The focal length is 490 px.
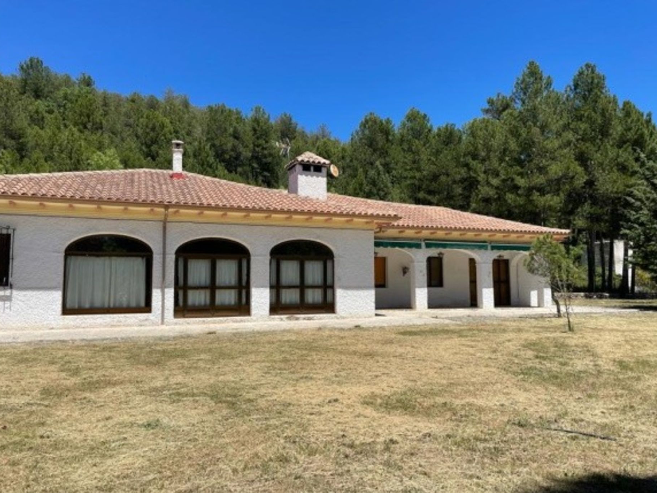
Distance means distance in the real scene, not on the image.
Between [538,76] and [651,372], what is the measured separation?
111 ft

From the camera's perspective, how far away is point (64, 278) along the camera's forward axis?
1376cm

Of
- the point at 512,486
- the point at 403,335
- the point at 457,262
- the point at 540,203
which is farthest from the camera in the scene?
the point at 540,203

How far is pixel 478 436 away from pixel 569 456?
2.65 ft

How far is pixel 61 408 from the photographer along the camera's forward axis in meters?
5.70

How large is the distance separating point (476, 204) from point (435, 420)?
3115 centimetres

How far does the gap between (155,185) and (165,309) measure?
451cm

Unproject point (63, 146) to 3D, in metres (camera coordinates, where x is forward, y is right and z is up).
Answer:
(31.03, -16.60, 6.27)

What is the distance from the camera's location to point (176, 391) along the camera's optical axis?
6537mm

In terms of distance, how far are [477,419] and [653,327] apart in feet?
38.0

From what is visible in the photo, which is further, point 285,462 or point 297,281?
point 297,281

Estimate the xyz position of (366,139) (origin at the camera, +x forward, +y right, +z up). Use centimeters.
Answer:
(4219, 324, 921)

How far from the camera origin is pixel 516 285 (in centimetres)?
2283

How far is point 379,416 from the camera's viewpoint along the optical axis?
538 centimetres

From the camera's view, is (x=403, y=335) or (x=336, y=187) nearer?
(x=403, y=335)

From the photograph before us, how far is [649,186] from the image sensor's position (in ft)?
76.4

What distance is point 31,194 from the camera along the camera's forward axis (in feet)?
42.0

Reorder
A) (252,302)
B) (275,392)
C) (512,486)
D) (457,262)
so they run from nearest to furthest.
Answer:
1. (512,486)
2. (275,392)
3. (252,302)
4. (457,262)

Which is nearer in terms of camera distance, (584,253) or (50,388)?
(50,388)

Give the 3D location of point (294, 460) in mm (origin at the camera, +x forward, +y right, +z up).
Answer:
(4162, -286, -1793)

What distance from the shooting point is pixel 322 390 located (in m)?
6.57

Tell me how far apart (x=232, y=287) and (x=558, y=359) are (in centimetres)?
1002

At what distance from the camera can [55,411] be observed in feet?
18.3
